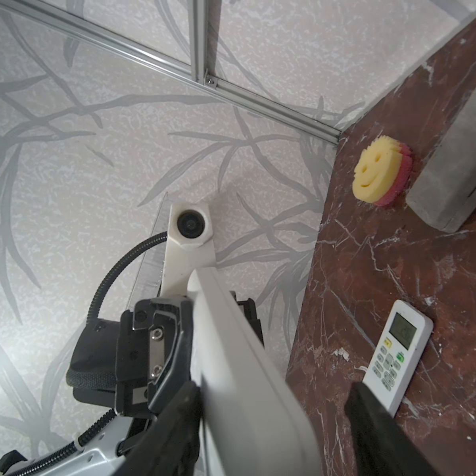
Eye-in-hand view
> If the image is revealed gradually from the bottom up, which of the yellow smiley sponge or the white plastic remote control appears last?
The yellow smiley sponge.
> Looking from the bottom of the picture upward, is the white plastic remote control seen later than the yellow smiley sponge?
No.
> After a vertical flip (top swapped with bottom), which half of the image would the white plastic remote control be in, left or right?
Right.
